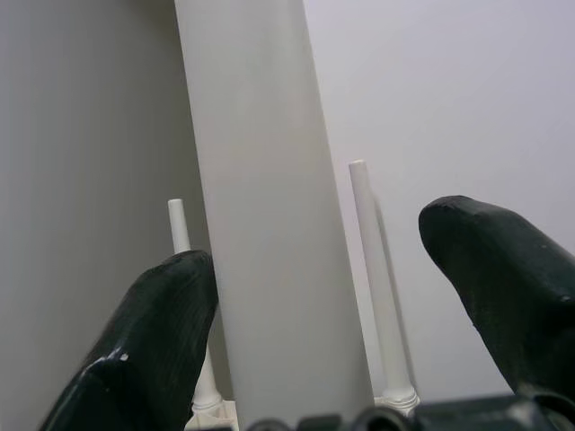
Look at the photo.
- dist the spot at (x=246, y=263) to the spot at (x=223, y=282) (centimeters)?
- My estimate is 0.8 centimeters.
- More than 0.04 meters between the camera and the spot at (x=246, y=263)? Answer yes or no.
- yes
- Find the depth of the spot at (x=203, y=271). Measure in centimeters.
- Depth: 8.6 centimeters.
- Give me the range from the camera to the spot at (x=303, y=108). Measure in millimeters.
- Around 88 millimeters.
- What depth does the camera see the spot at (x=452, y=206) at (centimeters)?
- 8.3 centimeters.
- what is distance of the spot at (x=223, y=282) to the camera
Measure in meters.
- Looks like 0.088 meters.
